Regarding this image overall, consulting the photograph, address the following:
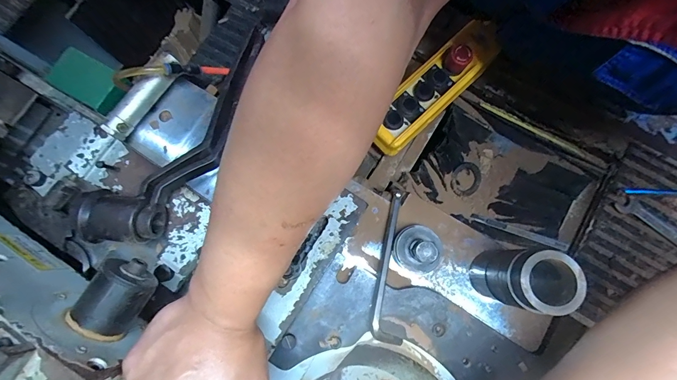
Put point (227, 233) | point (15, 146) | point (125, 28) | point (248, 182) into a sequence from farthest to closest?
point (125, 28), point (15, 146), point (227, 233), point (248, 182)

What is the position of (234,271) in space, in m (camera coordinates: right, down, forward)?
(-0.070, 0.055, 0.219)

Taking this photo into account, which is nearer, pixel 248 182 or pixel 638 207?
pixel 248 182

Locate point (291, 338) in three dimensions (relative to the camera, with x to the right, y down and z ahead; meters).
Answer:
(-0.054, 0.171, 0.375)

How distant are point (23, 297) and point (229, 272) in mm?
201

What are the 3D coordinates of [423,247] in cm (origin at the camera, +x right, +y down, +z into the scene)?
(8.9, 6.1, 34.4)

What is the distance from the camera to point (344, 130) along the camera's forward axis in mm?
169

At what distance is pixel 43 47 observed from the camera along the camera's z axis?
0.62 meters

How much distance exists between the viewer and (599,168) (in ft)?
1.58

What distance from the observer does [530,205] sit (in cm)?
50.1

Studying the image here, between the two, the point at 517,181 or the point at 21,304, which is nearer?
the point at 21,304

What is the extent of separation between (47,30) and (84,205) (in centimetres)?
45.6

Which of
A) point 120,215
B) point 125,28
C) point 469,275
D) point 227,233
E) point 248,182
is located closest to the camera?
point 248,182

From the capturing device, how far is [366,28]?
0.14 metres

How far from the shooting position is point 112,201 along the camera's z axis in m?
0.36

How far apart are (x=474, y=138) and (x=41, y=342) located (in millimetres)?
571

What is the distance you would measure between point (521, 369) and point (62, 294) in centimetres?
47.6

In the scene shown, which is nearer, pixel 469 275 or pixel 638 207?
pixel 469 275

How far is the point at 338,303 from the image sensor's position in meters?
0.39

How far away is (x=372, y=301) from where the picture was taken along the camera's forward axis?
0.38m

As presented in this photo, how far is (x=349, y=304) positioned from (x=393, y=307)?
51mm

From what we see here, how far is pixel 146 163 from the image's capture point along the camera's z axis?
0.42m

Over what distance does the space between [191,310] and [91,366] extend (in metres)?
0.09
